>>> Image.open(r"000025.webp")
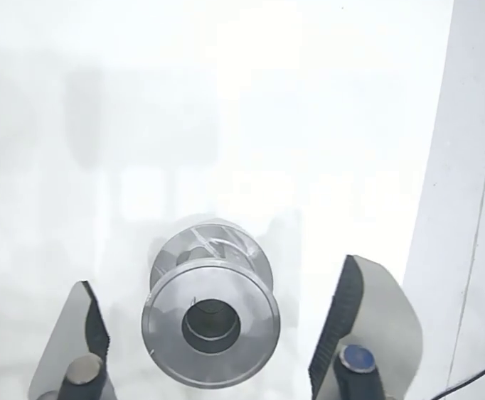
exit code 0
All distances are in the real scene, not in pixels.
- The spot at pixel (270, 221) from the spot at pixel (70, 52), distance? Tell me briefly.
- Roughly 11.6 cm.
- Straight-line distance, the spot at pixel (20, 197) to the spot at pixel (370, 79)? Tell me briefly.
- Roughly 17.1 cm.
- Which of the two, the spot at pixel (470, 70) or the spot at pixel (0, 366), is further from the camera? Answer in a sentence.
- The farther one is the spot at pixel (470, 70).
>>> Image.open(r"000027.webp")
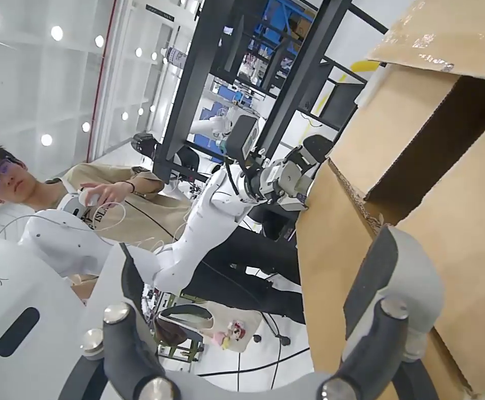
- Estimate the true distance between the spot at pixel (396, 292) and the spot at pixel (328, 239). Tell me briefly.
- Roughly 19.0 cm.
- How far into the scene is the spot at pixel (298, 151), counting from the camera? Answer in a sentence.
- The depth is 42.8 cm.
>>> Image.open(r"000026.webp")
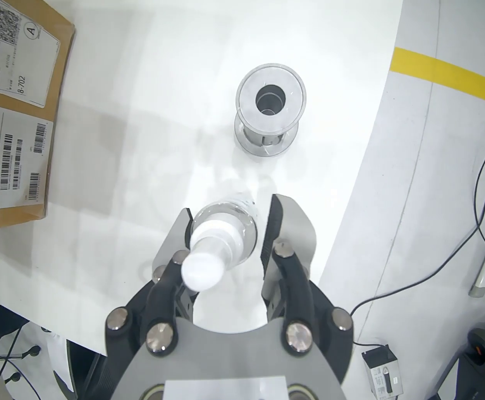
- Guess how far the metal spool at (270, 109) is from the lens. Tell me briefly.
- About 12.9 cm from the camera.
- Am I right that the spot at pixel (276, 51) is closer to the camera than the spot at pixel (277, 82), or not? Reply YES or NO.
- NO
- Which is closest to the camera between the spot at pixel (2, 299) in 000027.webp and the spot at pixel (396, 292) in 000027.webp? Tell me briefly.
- the spot at pixel (396, 292) in 000027.webp
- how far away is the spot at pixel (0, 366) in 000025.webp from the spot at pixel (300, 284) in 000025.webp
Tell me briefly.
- Roughly 16.4 cm.
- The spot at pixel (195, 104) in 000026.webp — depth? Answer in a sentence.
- Its depth is about 18.6 cm.
